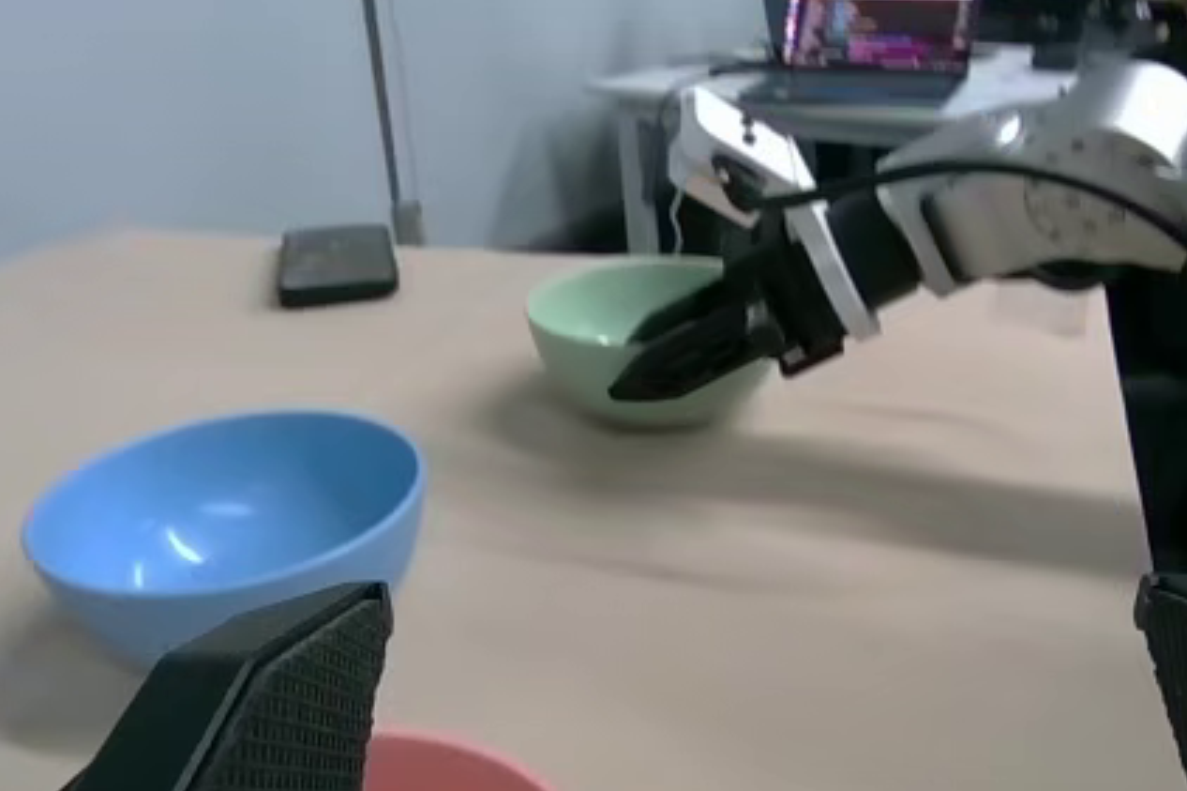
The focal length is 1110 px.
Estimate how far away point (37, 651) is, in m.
0.390
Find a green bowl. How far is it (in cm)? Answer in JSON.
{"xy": [586, 311], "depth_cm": 61.3}
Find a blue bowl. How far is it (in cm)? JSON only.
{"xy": [209, 522], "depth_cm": 41.6}
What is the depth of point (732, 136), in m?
0.460
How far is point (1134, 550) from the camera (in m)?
0.424
